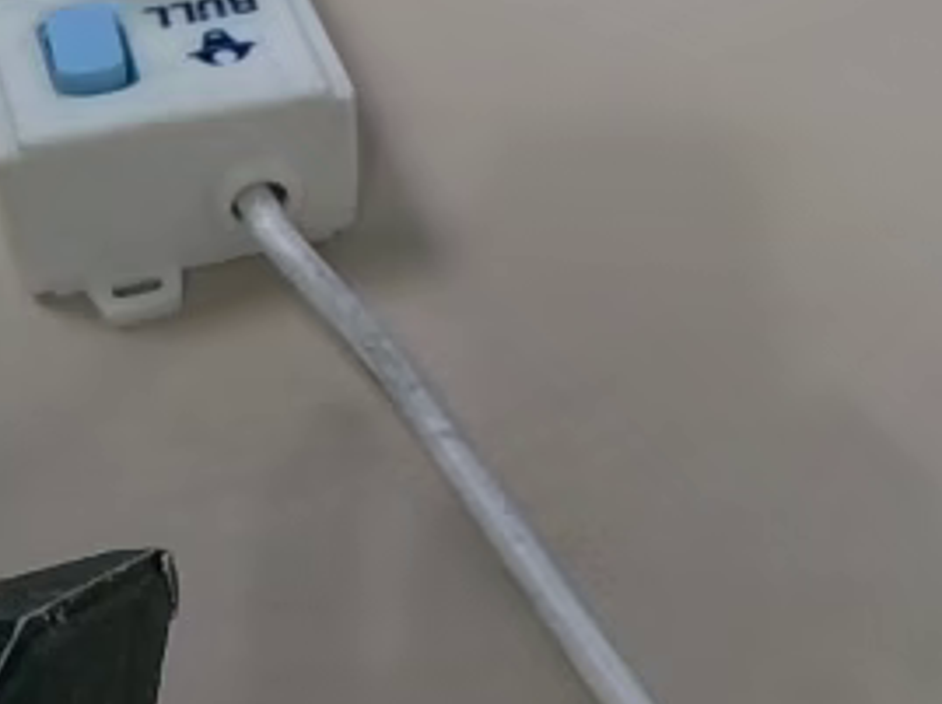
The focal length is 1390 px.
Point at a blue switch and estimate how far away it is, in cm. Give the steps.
Pixel: (89, 57)
Opposite edges: (43, 62), (128, 40)
Apparent size = sqrt((128 - 43)**2 + (62 - 40)**2) = 88 px
Physical size ~ 1.4 cm
Depth = focal length * physical size / apparent size = 1390 * 1.4 / 88 = 22.1 cm
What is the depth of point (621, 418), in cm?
24.2
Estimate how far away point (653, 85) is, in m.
0.300
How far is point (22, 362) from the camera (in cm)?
23.5
